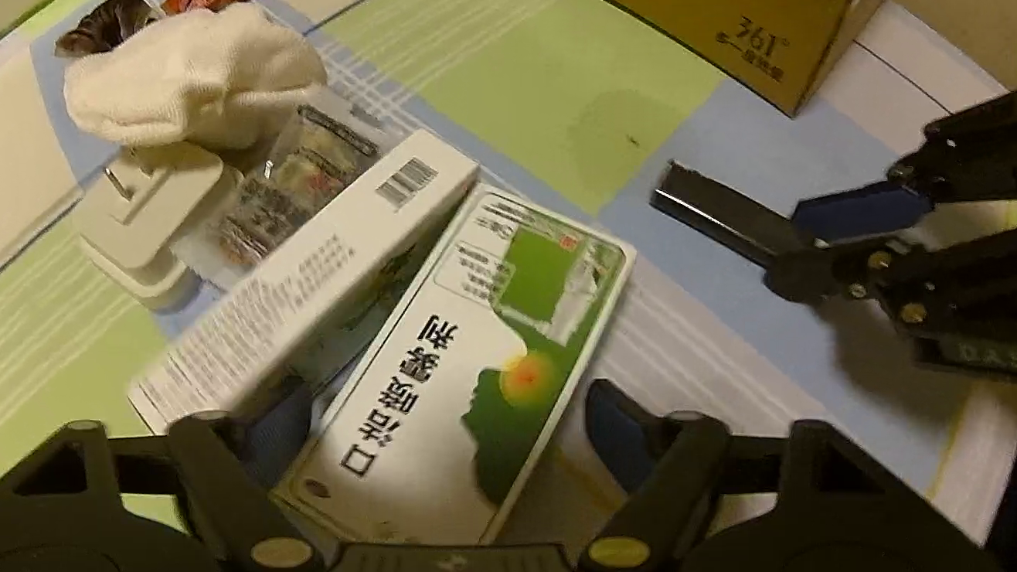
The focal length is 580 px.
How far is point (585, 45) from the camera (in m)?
0.265
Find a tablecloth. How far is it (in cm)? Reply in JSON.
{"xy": [529, 44], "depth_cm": 26.7}
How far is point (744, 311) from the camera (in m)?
0.189
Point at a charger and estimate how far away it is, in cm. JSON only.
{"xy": [151, 222], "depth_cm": 19.0}
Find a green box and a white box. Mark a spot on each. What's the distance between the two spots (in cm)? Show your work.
Green box: at (475, 369), depth ≈ 15.2 cm
White box: at (313, 284), depth ≈ 16.0 cm
Gap in the image plane ≈ 5.0 cm
Depth gap = 16.0 − 15.2 = 0.8 cm
Distance = √(gap in the image plane² + depth gap²) = √(5.0² + 0.8²) = 5.1 cm
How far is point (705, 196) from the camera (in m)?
0.203
